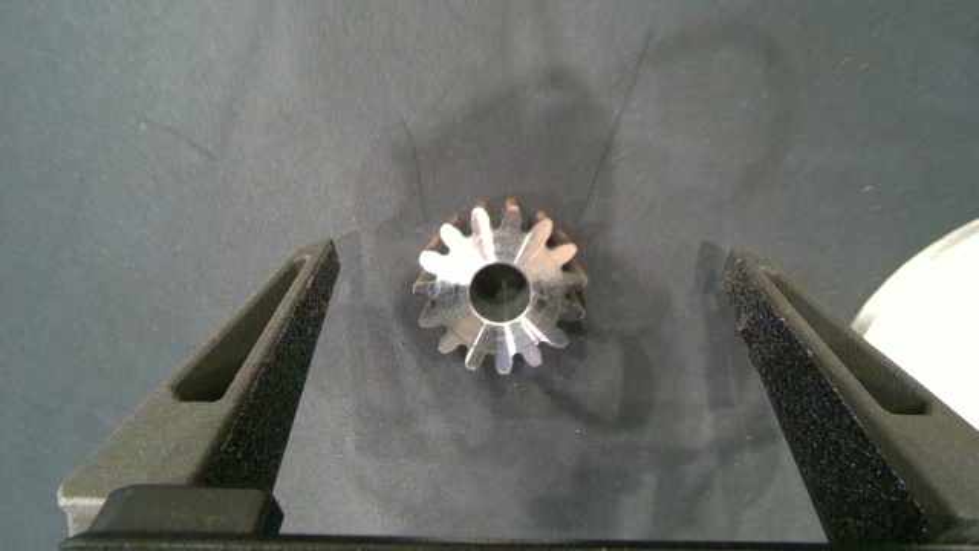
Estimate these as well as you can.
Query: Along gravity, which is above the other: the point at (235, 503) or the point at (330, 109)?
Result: The one that's higher is the point at (235, 503).
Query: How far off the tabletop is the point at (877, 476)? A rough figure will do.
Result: Measured up from the tabletop, the point at (877, 476) is at 8 cm.
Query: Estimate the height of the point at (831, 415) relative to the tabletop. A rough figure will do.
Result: Measured up from the tabletop, the point at (831, 415) is at 7 cm.
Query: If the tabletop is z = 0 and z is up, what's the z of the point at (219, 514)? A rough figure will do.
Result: The point at (219, 514) is 9 cm above the tabletop.
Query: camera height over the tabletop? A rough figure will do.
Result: The camera is 14 cm above the tabletop.
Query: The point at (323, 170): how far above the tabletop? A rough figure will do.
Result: Measured up from the tabletop, the point at (323, 170) is at 0 cm.
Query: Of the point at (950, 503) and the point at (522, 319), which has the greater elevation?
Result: The one that's higher is the point at (950, 503).
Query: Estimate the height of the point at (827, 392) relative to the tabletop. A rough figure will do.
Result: The point at (827, 392) is 7 cm above the tabletop.
